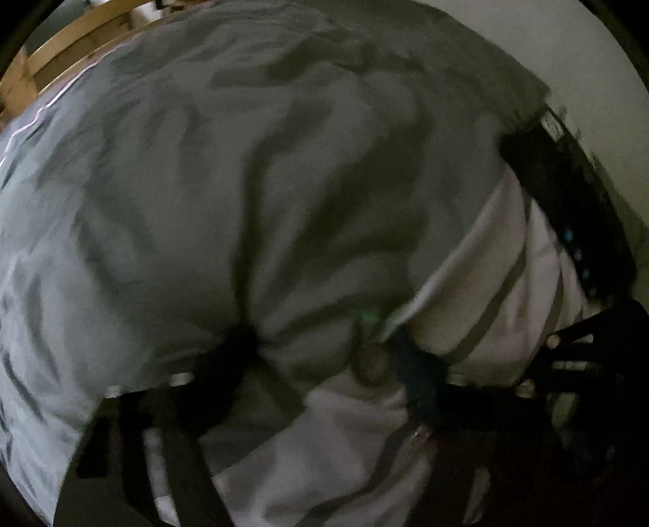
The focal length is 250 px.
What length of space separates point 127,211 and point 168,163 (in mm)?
40

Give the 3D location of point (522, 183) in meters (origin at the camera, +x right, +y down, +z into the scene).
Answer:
(0.174, -0.074, 0.154)

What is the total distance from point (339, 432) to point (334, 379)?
0.079 ft

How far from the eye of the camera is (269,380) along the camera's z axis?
0.095 m

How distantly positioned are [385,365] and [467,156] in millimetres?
165

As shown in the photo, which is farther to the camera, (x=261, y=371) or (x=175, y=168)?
(x=175, y=168)

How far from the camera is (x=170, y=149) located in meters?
0.128

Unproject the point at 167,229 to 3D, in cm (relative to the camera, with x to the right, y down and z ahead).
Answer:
(-7.7, -2.0, 10.6)

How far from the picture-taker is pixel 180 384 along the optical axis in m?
0.067

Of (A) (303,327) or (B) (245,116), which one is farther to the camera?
(B) (245,116)

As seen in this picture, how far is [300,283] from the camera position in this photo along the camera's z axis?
0.112 meters

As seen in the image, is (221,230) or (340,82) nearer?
(221,230)

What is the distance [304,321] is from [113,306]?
91mm

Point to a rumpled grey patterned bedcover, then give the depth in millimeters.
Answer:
(202, 182), 118 millimeters

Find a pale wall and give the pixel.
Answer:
(527,41)

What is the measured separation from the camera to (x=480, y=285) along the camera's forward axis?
121 millimetres

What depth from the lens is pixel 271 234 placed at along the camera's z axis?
11.5 centimetres

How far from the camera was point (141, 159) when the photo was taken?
12.3 cm

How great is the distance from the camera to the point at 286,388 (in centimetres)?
9.5
